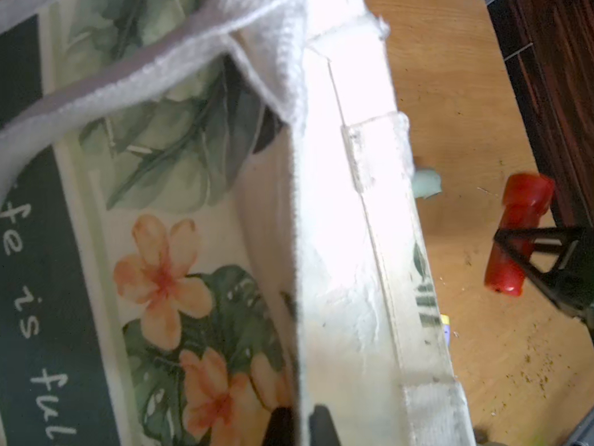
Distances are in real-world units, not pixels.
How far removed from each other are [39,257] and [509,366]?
0.611m

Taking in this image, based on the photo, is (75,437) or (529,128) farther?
(529,128)

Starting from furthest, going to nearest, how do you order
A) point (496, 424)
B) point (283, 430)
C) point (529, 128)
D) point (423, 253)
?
point (529, 128)
point (496, 424)
point (423, 253)
point (283, 430)

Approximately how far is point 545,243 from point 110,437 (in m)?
0.379

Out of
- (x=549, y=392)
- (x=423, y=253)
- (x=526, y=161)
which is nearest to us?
(x=423, y=253)

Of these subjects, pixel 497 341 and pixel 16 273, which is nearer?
pixel 16 273

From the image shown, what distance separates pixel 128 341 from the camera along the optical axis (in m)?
0.132

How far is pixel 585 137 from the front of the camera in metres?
0.710

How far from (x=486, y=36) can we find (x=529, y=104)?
159mm

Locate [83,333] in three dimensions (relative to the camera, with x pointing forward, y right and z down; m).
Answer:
(0.139, -0.077, 0.037)

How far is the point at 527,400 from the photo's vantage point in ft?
1.883

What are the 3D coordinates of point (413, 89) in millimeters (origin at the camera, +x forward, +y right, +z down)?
(572, 176, -188)

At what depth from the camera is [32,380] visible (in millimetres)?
151

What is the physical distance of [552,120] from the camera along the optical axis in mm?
747

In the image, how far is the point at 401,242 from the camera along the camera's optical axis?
0.176 metres

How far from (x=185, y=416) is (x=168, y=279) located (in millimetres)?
40

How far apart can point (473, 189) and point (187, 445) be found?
22.98 inches

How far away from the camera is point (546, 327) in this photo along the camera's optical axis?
0.642 m

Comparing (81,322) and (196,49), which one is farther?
(81,322)

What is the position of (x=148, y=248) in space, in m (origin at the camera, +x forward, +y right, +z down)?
(0.126, -0.049, 0.008)

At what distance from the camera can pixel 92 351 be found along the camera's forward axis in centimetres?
13.8

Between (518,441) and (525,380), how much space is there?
8.2cm

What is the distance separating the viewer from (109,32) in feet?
0.412
